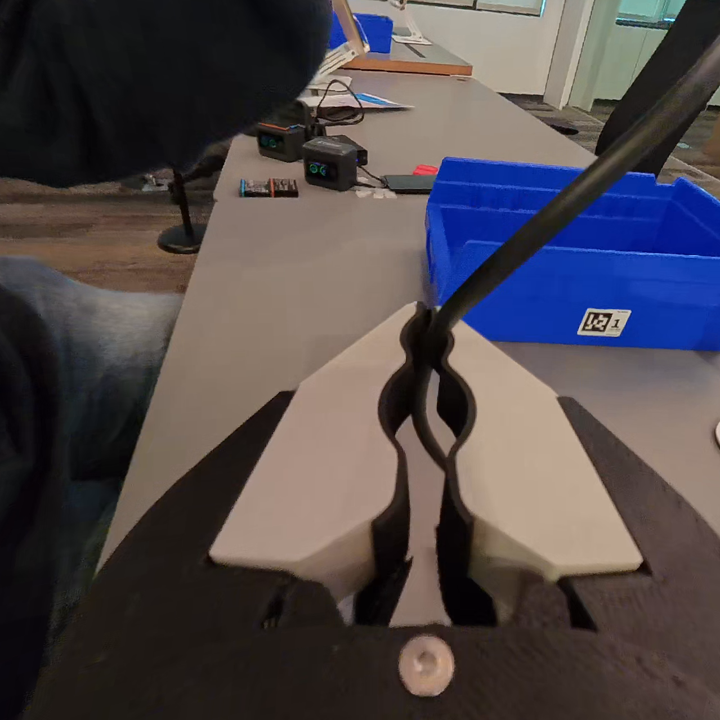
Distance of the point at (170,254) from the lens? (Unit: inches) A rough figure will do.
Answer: 77
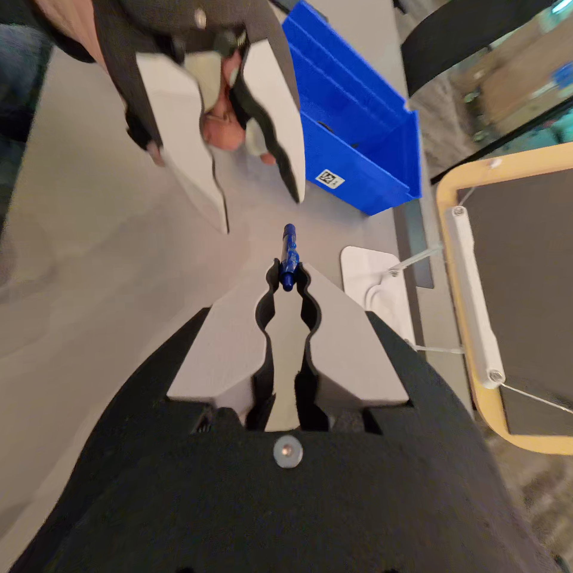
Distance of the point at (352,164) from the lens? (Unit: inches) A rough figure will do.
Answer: 14
